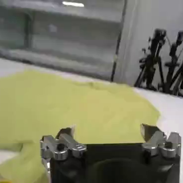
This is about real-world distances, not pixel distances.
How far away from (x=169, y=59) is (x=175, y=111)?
1.162 m

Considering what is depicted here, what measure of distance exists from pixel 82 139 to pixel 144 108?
0.783 feet

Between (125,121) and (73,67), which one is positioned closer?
(125,121)

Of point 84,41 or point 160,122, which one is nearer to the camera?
point 160,122

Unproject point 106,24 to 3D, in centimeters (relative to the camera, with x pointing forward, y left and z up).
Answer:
(141.1, -13.2, 57.5)

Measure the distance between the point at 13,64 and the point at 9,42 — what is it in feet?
2.723

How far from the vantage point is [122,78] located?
165.9cm

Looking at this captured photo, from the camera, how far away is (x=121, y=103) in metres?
0.486

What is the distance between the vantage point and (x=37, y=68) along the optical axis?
747mm

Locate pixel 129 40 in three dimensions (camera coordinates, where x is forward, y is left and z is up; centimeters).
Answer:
(154.7, -36.3, 48.3)

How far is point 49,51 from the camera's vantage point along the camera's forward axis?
1530mm

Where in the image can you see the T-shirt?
[53, 109]

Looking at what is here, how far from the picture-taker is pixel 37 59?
127.4cm

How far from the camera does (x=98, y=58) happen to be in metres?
1.511

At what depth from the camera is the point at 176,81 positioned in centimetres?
119.0

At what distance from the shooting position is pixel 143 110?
0.460 meters

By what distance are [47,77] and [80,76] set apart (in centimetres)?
13.5

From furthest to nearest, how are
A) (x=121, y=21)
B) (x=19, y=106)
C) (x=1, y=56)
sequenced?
(x=1, y=56), (x=121, y=21), (x=19, y=106)
